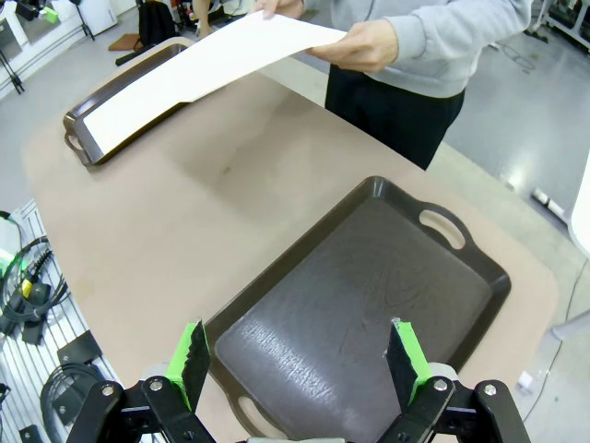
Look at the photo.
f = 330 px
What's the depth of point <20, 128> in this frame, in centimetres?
209.2 centimetres
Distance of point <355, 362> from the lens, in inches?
16.1 inches
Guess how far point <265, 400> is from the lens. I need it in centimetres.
39.2 centimetres
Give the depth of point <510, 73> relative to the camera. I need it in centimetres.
220.6 centimetres
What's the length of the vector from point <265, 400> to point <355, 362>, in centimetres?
12.7 centimetres
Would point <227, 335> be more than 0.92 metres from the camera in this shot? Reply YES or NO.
NO
